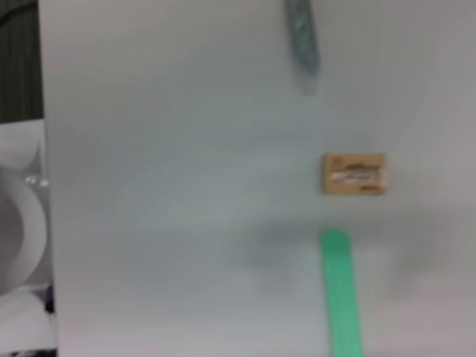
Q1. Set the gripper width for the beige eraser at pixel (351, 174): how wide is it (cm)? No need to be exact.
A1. The beige eraser at pixel (351, 174): about 2 centimetres.

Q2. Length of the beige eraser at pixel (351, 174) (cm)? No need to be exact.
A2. Somewhere around 3 centimetres.

